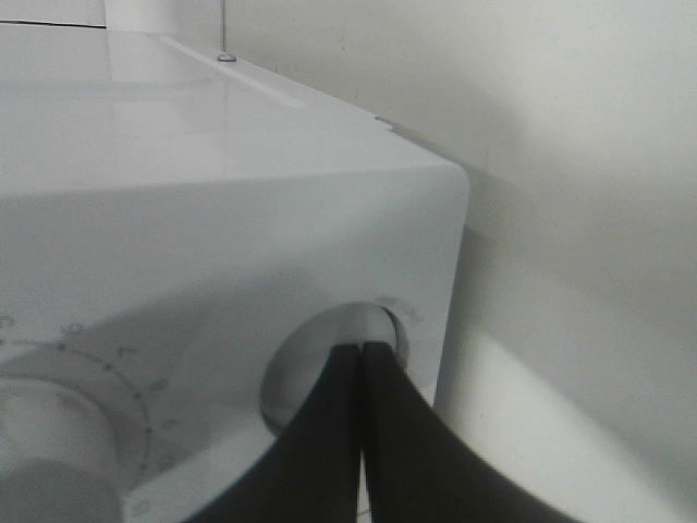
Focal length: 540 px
camera to the round button at 301,368 distance pls
Approximately 4.3 in
Which would the camera see as farther away: the surface at 425,189 or the surface at 462,352?
The surface at 462,352
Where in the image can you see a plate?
No plate visible
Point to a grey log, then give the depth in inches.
Not in this picture
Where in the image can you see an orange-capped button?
Not in view
